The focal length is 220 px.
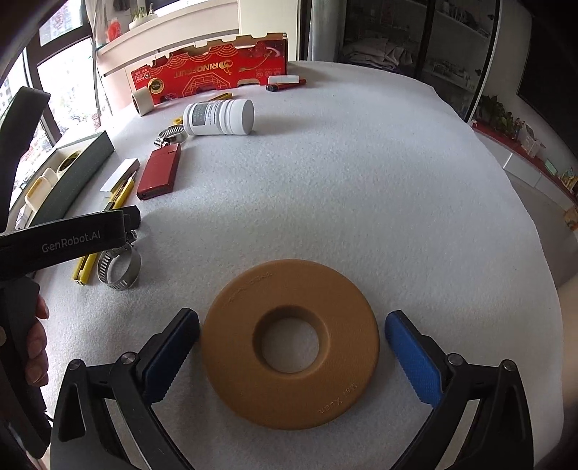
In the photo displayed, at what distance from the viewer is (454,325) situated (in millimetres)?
107

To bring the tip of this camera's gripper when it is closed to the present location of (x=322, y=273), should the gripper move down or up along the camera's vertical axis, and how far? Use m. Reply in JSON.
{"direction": "up", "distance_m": 0.024}

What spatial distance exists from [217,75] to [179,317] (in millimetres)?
385

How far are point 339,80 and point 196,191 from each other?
1.192 feet

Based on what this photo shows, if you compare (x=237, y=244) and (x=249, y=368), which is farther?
(x=237, y=244)

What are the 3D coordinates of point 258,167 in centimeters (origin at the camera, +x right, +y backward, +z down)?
(-2.8, -17.8, -6.7)

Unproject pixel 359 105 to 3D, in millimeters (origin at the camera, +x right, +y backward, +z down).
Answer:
(98, -263, -204)

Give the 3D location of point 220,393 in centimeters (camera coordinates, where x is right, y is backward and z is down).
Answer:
(-3.1, -7.8, 6.3)

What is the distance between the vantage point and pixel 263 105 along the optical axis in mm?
254

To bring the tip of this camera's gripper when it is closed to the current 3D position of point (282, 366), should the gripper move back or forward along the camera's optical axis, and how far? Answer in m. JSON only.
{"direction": "back", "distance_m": 0.029}

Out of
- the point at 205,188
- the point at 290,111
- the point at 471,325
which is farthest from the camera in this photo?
the point at 290,111

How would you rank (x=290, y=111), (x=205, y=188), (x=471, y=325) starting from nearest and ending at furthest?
(x=471, y=325), (x=205, y=188), (x=290, y=111)

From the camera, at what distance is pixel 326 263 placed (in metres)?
0.131

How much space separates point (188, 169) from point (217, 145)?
0.043 metres

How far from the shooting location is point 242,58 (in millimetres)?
260

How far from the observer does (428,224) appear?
0.487ft

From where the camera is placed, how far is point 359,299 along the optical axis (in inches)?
3.95

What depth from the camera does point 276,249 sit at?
0.447 ft

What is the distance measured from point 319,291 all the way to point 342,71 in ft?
1.670

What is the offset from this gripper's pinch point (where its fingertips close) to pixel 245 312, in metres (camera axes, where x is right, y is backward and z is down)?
(-0.022, 0.032, -0.007)

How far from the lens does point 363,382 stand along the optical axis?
0.265ft

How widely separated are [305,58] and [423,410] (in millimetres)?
1122

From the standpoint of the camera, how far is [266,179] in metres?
0.170

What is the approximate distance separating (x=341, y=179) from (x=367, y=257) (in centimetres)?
7.3

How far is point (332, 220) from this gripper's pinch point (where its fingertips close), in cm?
6.4

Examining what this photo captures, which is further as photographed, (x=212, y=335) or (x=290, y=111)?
(x=290, y=111)

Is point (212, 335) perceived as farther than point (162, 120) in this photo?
No
